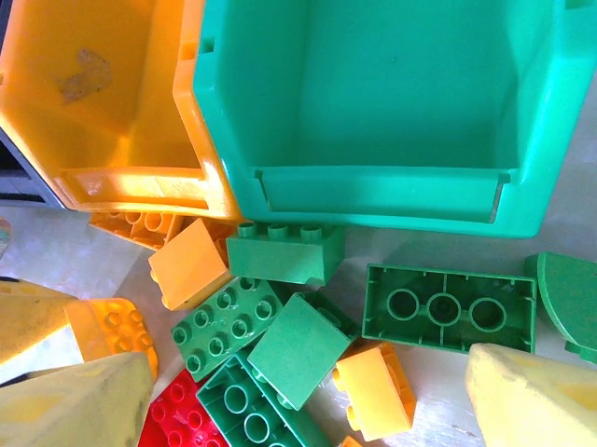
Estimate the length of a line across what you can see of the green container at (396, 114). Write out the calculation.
Real span ≈ 12.0 cm
Opposite edges: (204, 118), (576, 118)
Span in pixels = 576 - 204 = 372 px
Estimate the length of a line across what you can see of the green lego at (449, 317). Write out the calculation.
Real span ≈ 3.1 cm
Opposite edges: (447, 349), (454, 271)
Span in pixels = √((454 - 447)² + (349 - 271)²) = 78 px
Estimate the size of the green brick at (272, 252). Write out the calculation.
Real span ≈ 5.5 cm
Opposite edges: (228, 250), (343, 257)
Span in pixels = √((343 - 228)² + (257 - 250)²) = 115 px
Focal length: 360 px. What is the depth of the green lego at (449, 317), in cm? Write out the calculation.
Distance = focal length × real span / span in pixels = 360 × 3.1 / 78 = 14.3 cm
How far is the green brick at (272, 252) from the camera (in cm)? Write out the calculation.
Distance = focal length × real span / span in pixels = 360 × 5.5 / 115 = 17.2 cm
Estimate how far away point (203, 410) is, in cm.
17.8
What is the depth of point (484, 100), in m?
0.17
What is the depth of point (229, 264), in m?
0.18
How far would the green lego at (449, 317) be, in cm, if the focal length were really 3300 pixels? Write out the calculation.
Distance = focal length × real span / span in pixels = 3300 × 3.1 / 78 = 131.2 cm
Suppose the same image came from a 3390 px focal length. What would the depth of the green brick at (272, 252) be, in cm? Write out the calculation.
Distance = focal length × real span / span in pixels = 3390 × 5.5 / 115 = 162.1 cm
